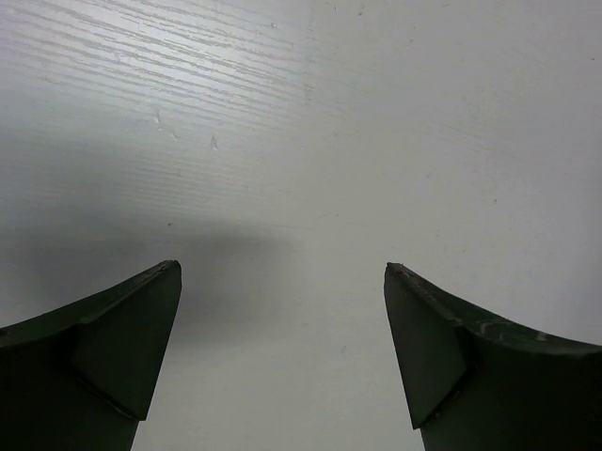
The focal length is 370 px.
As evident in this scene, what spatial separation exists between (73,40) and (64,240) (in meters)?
0.094

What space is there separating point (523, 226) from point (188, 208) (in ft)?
1.051

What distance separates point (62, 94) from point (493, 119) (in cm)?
29.8

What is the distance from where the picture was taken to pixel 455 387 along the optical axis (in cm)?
8.3

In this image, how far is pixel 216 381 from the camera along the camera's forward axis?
9.86 inches

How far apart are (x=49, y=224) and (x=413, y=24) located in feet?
0.802

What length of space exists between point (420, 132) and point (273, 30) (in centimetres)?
12.9

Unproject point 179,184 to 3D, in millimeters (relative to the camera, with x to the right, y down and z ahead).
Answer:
(-63, -24, 202)

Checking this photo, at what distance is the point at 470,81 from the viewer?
27.4 centimetres

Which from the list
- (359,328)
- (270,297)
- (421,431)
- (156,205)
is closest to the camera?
(421,431)

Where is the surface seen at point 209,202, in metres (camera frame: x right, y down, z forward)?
(-0.049, -0.015, 0.213)

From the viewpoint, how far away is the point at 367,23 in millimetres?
224

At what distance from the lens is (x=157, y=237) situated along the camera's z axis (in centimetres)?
20.5

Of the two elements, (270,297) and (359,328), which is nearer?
(270,297)

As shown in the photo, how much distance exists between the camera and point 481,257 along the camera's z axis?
34.1 cm

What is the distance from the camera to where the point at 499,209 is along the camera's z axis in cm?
33.2

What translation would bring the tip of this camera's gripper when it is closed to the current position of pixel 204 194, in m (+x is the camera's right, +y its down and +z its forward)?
(-0.045, -0.036, 0.061)

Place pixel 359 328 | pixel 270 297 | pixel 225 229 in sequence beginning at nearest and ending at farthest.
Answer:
pixel 225 229 → pixel 270 297 → pixel 359 328

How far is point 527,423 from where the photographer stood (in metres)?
0.061

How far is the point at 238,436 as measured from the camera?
273mm

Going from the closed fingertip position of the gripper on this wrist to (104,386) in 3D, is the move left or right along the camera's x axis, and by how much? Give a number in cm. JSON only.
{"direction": "left", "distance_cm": 4.3}

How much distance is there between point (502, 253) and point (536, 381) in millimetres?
341

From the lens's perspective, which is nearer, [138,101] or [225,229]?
[138,101]

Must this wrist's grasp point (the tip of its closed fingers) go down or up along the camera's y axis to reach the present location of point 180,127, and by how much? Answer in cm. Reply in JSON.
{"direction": "up", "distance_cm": 7.0}

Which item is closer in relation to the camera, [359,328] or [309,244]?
[309,244]

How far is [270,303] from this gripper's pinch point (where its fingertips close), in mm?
107

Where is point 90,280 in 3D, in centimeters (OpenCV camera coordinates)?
(-10.9, 2.8, 19.6)
